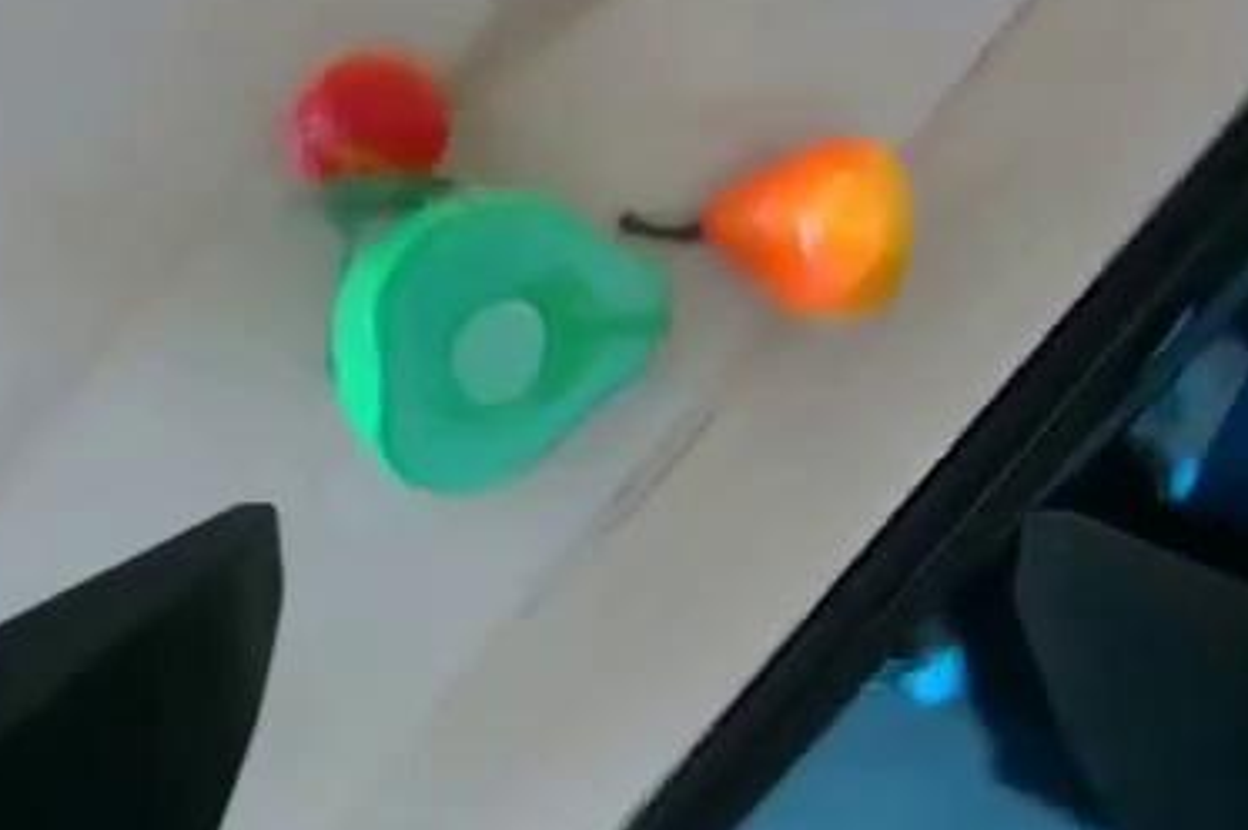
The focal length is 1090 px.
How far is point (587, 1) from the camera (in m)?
0.20
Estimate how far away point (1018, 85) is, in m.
0.22
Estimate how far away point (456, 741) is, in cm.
23.7
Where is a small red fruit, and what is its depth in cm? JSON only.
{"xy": [369, 115], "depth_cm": 18.8}
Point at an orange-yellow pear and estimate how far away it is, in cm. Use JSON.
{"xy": [814, 229], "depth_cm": 19.7}
